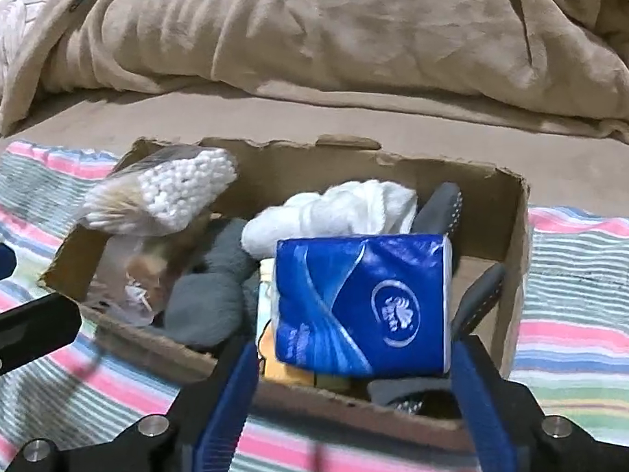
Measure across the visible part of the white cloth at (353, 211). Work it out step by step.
Physical span ≈ 9.7 cm
Endpoints: (243, 232), (416, 200)
Span in the image = √((416 - 243)² + (232 - 200)²) = 176 px
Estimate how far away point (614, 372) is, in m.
0.18
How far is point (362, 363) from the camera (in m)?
0.16
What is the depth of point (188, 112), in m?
0.45
